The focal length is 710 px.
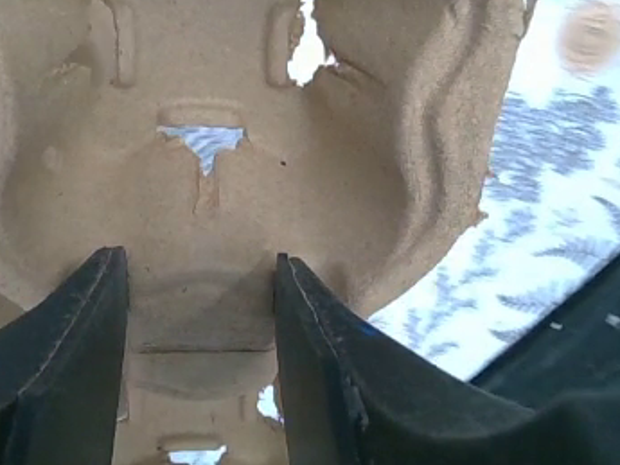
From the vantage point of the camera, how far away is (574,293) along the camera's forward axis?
412mm

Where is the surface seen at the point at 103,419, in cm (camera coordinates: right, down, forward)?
(-3.3, 3.0, 11.1)

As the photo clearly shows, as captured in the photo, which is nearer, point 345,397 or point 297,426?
point 345,397

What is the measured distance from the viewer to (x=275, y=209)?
0.161 metres

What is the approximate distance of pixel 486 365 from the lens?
1.336 ft

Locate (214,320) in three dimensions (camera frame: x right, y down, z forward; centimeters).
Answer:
(-2.1, 1.9, 15.3)

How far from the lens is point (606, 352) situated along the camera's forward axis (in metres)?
0.431

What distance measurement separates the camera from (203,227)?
153 mm

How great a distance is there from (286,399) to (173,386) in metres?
0.050

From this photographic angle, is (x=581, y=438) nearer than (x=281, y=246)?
Yes

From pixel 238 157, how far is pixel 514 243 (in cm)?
25.0

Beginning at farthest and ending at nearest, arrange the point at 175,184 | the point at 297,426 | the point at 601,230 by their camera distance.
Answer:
the point at 601,230 > the point at 175,184 > the point at 297,426

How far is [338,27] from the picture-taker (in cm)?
15.1

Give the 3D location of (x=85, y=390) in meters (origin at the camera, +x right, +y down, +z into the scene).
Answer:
(-0.030, 0.021, 0.093)

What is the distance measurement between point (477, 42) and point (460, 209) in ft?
0.111

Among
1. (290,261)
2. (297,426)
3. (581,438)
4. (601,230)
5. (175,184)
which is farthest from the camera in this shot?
(601,230)

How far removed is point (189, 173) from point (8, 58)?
0.178 feet

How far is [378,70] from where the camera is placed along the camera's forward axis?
140mm

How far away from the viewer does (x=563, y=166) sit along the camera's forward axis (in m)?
0.381

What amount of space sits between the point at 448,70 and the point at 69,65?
0.077 metres

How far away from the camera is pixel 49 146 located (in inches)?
5.70

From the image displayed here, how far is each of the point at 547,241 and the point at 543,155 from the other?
0.047 m

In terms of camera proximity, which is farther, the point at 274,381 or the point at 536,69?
the point at 536,69
